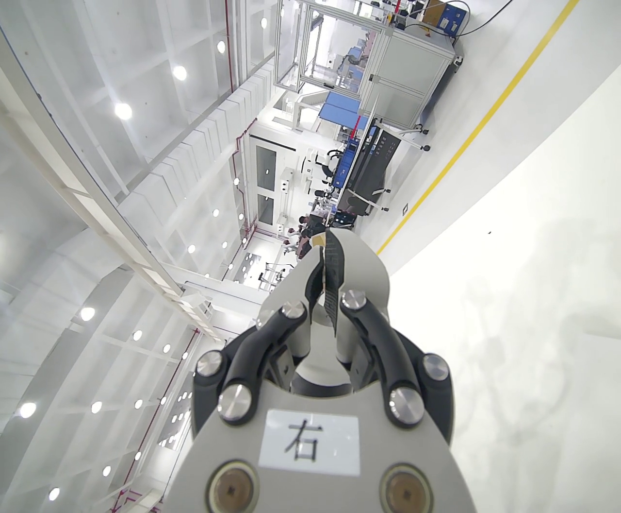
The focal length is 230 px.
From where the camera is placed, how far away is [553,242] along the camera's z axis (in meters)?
0.250

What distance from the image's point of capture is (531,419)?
20.9cm

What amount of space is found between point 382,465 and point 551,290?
0.308 m

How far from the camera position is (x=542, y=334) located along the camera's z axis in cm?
23.1

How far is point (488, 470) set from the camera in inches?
9.09

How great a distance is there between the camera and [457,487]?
5.2 centimetres

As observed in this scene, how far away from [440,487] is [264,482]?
0.045 m

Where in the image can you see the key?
[319,241]

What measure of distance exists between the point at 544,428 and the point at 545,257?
0.594 ft

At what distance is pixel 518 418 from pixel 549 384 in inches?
2.04

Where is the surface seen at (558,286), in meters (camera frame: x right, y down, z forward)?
(0.274, 0.047, 0.231)

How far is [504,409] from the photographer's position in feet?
0.794

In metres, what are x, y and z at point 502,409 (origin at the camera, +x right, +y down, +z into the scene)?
(0.228, 0.192, 0.245)

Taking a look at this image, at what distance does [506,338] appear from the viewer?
0.272m

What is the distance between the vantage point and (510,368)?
0.254 meters
